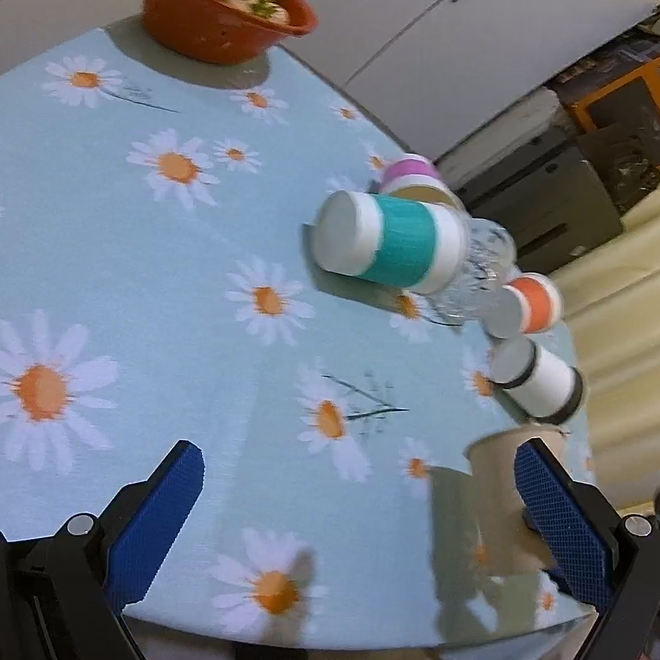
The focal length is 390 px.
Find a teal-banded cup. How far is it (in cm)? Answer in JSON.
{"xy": [382, 239], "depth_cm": 23.4}
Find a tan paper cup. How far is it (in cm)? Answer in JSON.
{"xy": [516, 550], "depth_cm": 19.0}
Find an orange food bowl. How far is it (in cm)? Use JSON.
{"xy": [220, 33], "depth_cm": 22.3}
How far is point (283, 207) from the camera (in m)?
0.260
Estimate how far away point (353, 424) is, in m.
0.226
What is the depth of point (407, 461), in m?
0.245
